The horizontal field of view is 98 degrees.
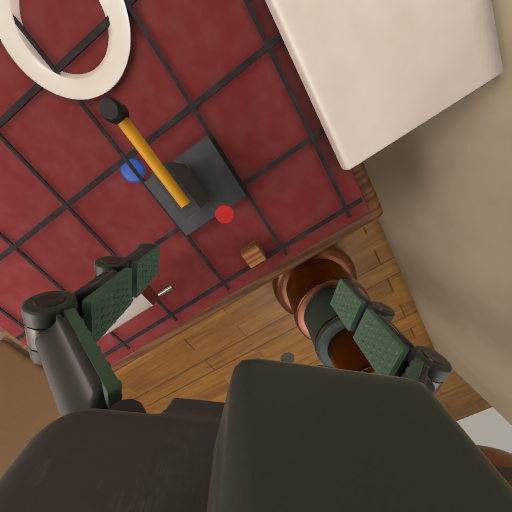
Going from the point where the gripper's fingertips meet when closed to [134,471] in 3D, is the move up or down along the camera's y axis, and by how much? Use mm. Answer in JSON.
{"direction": "down", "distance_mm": 17}

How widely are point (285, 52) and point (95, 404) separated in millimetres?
633

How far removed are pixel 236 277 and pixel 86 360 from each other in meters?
0.581

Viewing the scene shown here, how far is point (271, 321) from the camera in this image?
164.9cm

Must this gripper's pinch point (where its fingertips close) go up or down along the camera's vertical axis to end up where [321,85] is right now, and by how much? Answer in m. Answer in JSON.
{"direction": "up", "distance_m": 0.362}

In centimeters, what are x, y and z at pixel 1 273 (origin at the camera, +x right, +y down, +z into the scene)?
(-71.5, 4.9, 61.9)

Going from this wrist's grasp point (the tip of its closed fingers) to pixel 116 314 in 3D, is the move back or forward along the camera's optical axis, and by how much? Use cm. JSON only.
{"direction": "back", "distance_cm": 5.7}

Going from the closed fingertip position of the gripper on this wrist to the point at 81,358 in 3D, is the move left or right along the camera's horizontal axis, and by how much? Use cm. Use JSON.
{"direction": "left", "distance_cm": 5.0}

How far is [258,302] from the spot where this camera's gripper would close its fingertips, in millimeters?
1448

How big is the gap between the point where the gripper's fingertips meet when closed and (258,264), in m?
0.464

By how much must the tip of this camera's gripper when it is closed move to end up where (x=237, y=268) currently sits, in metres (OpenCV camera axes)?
(-0.050, 0.021, 0.471)

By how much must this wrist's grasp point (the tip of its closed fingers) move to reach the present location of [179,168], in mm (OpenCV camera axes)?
(-152, -194, 276)

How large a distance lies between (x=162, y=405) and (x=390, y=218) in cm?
229.1

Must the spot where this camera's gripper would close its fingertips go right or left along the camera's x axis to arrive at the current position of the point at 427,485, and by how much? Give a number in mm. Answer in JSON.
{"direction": "right", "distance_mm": 20}

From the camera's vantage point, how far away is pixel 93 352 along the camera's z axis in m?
0.070

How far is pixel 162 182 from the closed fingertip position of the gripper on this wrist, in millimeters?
321

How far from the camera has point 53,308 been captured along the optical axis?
8.2cm

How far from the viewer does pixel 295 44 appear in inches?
16.65

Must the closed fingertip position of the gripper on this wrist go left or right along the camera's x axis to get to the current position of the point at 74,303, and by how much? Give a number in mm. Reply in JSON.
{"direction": "left", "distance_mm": 69}

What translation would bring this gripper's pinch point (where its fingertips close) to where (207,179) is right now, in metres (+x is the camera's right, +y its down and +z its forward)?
(-0.113, -0.200, 0.360)
